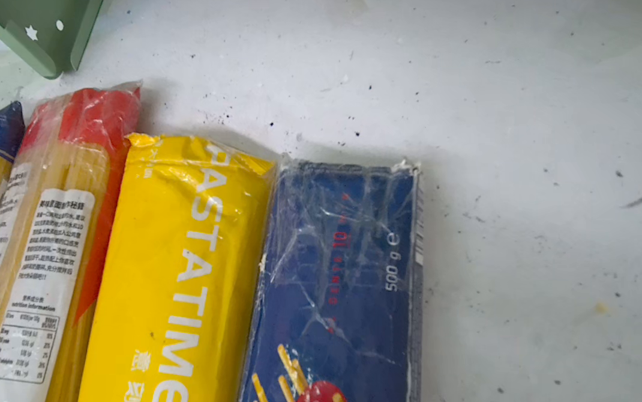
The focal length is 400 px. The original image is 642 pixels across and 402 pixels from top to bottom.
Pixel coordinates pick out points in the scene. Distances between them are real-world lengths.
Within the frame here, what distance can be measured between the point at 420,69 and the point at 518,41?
0.052 m

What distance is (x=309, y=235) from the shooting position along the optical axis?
17.5 centimetres

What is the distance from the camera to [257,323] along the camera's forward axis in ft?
0.560

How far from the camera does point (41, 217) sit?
0.203m

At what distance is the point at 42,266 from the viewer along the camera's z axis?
0.190 metres

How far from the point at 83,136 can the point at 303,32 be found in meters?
0.147

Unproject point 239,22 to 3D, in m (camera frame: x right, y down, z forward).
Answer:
(-0.057, -0.111, 0.277)

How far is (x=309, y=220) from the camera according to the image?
0.582ft

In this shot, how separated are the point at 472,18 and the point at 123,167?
0.216 meters

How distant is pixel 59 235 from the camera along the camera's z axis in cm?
19.7

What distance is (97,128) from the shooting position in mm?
223

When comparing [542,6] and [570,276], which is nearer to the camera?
[570,276]

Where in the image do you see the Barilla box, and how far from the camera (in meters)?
(335, 292), 0.163 meters

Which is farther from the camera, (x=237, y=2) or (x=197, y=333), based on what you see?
(x=237, y=2)

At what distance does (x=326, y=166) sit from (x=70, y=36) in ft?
0.746

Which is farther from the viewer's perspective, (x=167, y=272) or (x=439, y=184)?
(x=439, y=184)

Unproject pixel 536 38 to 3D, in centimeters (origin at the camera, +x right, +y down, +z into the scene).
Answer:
(11.5, -8.1, 24.2)

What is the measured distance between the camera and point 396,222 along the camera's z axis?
0.174 m
